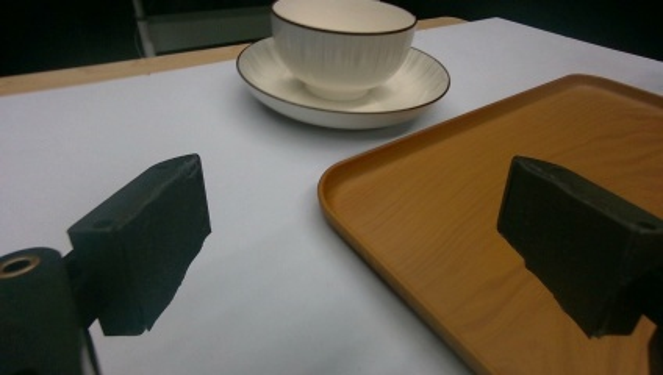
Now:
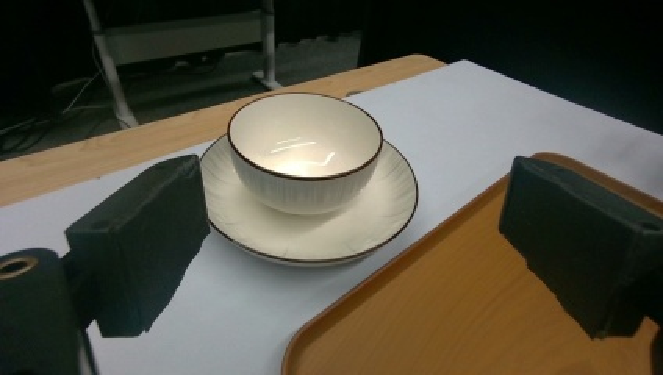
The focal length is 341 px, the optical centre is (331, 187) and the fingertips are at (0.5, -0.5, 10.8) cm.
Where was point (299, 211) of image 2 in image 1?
[336, 86]
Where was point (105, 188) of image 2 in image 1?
[154, 81]
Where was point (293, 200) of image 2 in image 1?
[331, 62]
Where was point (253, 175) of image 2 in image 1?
[294, 37]
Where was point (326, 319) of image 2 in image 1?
[359, 162]
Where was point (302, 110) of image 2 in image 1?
[339, 0]
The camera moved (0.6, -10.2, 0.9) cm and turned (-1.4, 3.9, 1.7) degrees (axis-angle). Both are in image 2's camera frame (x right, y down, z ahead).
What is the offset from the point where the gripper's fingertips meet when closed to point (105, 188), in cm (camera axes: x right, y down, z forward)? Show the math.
In image 1: (154, 81)
Lens distortion: small
Corrected for the turn = (154, 81) rotated by (1.4, -3.9, -1.7) degrees = (118, 73)
Parallax in y = 73 - 188 = -115 px
Pixels from centre = 73 - 187 = -114 px
Depth = (focal length × move down - pixels from centre × move ahead) / parallax = (341 × (-10.2) - (-114) × 0.9) / (-115) = (-3478.2 - (-102.6)) / (-115) = -3375.6 / (-115) = 29.4 cm
Right of the camera ≈ -19.7 cm
Down from the camera ≈ 0.0 cm
From the fingertips = (right, down, depth) - fingertips = (-19.7, 0.0, 29.4) - (0.5, -0.5, 10.8) = (-20.2, 0.5, 18.6) cm
Between the fingers? no
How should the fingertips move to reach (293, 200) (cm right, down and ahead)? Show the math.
In image 1: (331, 62)
Lens distortion: small
Corrected for the turn = (331, 62) rotated by (1.4, -3.9, -1.7) degrees = (304, 53)
Parallax in y = 53 - 200 = -147 px
Pixels from centre = 53 - 187 = -134 px
Depth = (focal length × move down - pixels from centre × move ahead) / parallax = (341 × (-10.2) - (-134) × 0.9) / (-147) = (-3478.2 - (-120.6)) / (-147) = -3357.6 / (-147) = 22.8 cm
Right of the camera = (x - centre x) × depth / focal length = (293 - 331) × 22.8 / 341 = -2.5 cm
Down from the camera = (y - centre y) × depth / focal length = (200 - 187) × 22.8 / 341 = 0.9 cm
From the fingertips = (right, down, depth) - fingertips = (-2.5, 0.9, 22.8) - (0.5, -0.5, 10.8) = (-3.0, 1.4, 12.0) cm
Between the fingers? no
